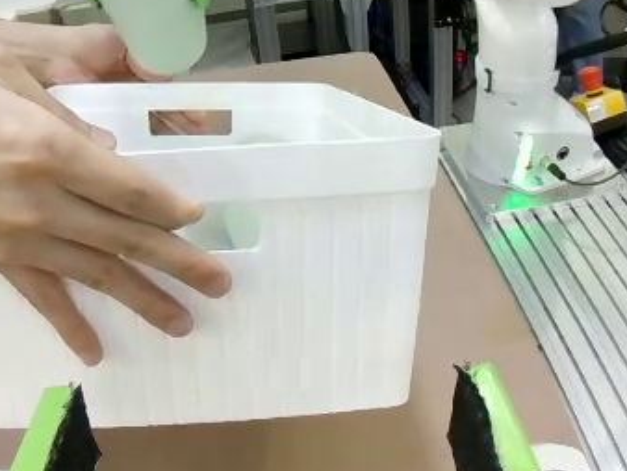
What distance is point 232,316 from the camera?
302 mm

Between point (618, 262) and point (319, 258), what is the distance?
2.198ft

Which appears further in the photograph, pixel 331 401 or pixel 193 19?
pixel 193 19

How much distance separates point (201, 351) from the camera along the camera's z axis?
0.307 metres

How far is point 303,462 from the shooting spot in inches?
19.34

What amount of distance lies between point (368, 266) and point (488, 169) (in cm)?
70.8

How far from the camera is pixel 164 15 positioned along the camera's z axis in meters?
0.456

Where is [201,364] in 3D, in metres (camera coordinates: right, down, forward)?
(-0.052, 0.061, 0.311)

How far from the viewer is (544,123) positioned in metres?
0.918

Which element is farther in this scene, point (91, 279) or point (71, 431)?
point (91, 279)

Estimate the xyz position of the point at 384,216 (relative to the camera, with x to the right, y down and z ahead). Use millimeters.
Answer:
(32, -8, 298)

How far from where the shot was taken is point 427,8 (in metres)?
2.104

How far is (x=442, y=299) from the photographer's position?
0.618m

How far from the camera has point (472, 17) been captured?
2.066m

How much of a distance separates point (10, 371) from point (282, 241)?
14.8 cm

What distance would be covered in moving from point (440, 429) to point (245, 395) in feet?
0.778

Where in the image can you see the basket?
(236, 245)

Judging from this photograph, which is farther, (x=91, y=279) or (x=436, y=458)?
(x=436, y=458)
